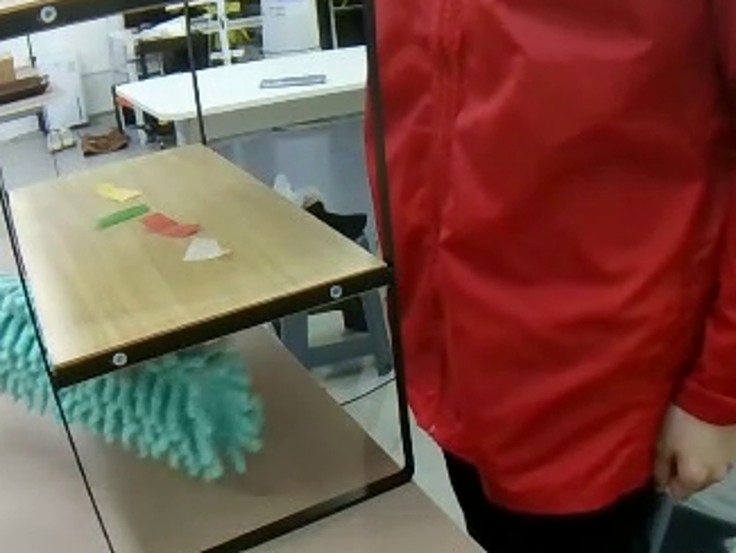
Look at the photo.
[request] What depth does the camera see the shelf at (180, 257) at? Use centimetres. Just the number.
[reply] 53.3
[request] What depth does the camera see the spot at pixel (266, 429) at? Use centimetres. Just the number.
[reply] 63.3
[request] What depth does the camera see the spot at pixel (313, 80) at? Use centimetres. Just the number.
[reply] 201.8
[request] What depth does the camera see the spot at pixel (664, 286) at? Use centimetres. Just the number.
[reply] 49.1
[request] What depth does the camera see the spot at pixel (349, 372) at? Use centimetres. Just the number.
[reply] 240.2
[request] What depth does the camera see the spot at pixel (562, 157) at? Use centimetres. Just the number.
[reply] 47.6
